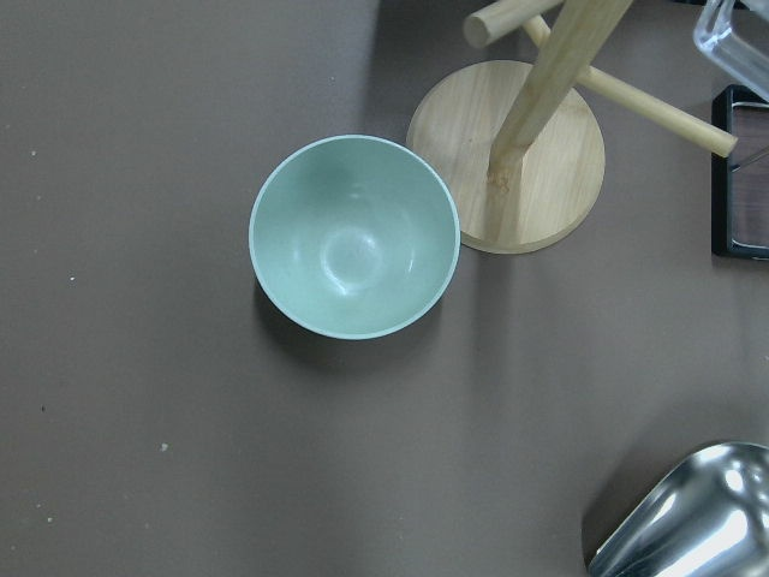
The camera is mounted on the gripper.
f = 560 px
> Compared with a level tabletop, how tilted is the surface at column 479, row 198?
2°
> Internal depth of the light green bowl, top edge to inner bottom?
46 millimeters
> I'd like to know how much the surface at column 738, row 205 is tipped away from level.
7°
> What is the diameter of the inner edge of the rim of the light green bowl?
125 millimeters
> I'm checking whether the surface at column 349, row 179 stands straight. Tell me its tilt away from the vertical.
37°
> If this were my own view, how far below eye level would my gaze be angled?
81°
